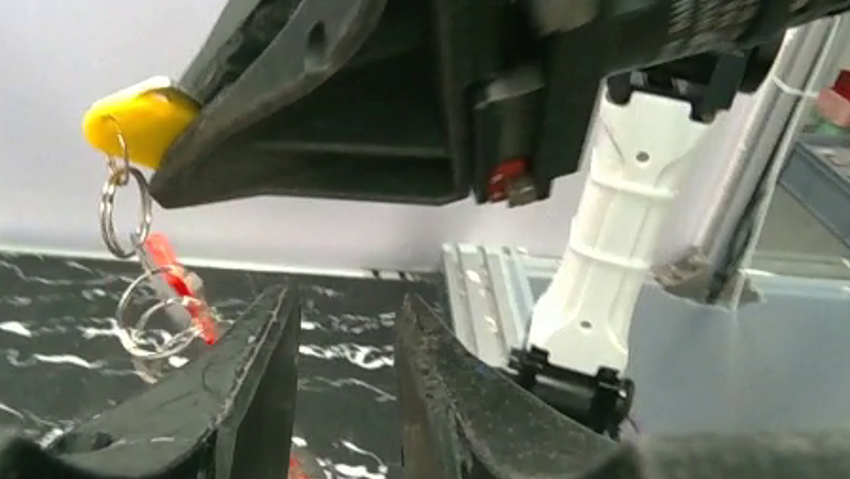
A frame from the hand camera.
The arm's lateral step to align the jaws with the small yellowish key seen at [135, 124] is 0.048 meters to the left.
